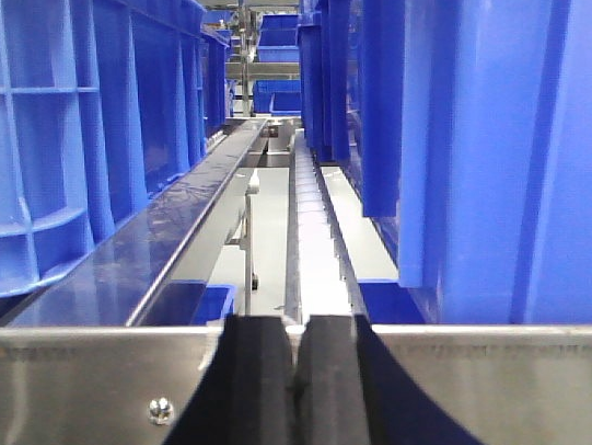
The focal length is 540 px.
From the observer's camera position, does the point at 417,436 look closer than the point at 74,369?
Yes

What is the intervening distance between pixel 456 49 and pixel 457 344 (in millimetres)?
97

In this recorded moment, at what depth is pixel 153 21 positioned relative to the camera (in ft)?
1.27

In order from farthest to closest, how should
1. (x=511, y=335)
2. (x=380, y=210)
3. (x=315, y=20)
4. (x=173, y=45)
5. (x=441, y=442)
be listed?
(x=315, y=20) > (x=173, y=45) > (x=380, y=210) > (x=511, y=335) > (x=441, y=442)

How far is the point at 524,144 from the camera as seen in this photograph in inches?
7.10

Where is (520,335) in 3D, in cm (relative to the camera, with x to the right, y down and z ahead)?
(7.4, 3.7, 18.0)

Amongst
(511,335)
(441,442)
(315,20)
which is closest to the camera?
(441,442)

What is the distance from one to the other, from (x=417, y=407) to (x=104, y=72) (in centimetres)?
26.8

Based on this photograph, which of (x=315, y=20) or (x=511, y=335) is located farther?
(x=315, y=20)

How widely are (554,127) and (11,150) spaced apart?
20.0 cm

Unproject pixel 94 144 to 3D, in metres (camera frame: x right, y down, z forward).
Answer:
(-0.101, -0.039, 0.271)

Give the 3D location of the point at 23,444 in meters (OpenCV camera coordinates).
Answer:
(-0.090, 0.073, 0.181)

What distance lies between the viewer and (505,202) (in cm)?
18.6

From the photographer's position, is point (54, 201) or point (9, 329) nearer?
point (9, 329)

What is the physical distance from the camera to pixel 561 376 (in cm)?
18.5

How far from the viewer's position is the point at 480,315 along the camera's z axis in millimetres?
196

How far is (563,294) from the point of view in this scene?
18.9 centimetres

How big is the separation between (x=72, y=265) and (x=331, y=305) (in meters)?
0.14

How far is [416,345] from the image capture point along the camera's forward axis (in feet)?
0.59

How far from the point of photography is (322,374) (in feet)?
0.30

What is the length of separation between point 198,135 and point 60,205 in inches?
13.90

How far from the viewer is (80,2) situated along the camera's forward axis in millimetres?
255

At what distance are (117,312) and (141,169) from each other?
7.04 inches
